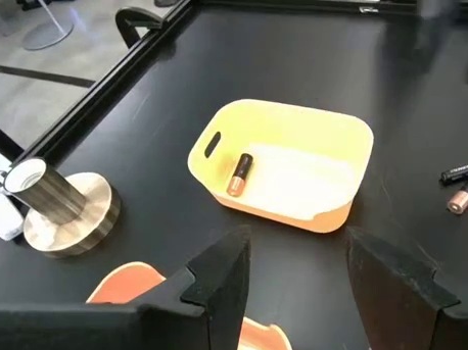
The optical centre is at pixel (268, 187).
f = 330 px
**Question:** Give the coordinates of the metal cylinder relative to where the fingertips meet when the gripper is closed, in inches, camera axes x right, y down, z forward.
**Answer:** -9.0, 0.0, 9.0

